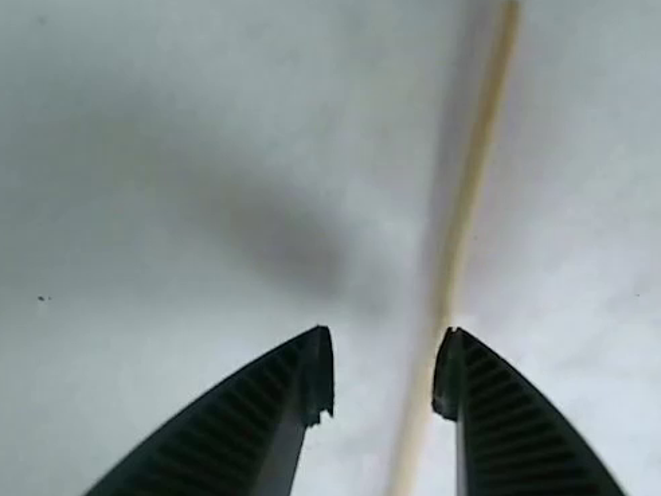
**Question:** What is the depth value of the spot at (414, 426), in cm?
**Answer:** Around 14.3cm.

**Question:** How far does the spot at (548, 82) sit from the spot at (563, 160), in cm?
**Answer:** Around 1.7cm.

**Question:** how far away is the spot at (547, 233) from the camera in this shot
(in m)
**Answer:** Around 0.131m.

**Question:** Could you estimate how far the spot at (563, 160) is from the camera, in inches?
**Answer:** Around 5.0in.

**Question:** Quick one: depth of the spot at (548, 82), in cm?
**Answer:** Around 12.3cm.

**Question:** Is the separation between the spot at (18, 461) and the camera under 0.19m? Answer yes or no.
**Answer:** Yes.

